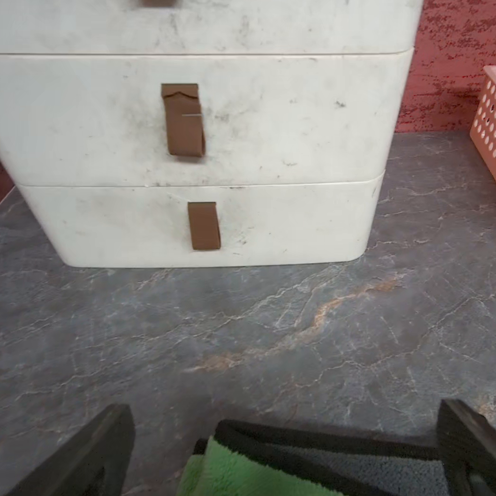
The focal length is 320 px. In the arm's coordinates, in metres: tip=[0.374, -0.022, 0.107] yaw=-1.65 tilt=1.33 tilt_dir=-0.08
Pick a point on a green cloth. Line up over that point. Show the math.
Green cloth: at (229, 490)
Going straight down, the gripper lands at: (282, 482)
Error right in the picture ≈ -0.023 m
Error up in the picture ≈ -0.003 m
Picture right, in the arm's axes = (cos(yaw), sin(yaw)) = (cos(-1.65), sin(-1.65)) = (-0.079, -0.997)
Picture up, in the arm's axes = (-sin(yaw), cos(yaw)) = (0.997, -0.079)
Move = error right × picture right + error up × picture up = -0.023 × (-0.079, -0.997) + (-0.003) × (0.997, -0.079) = (-0.001, 0.023) m
Goal = tip + move = (0.374, -0.022) + (-0.001, 0.023) = (0.373, 0.001) m
Length of the move = √((-0.001)² + 0.023²) = 0.023 m
Lined up before the move (within 0.02 m)? 0.023 ≥ 0.02, so no
